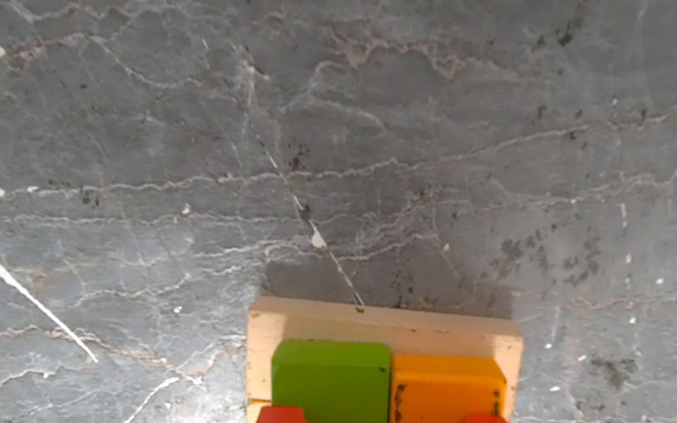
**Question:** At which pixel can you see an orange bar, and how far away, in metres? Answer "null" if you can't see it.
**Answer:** [445, 400], 0.13 meters

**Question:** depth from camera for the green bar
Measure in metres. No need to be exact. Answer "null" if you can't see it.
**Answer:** Approximately 0.13 meters

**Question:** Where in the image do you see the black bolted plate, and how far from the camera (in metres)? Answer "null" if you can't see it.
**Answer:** null

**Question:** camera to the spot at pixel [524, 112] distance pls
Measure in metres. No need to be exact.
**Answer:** Approximately 0.15 meters

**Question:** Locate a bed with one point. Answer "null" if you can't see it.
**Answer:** null

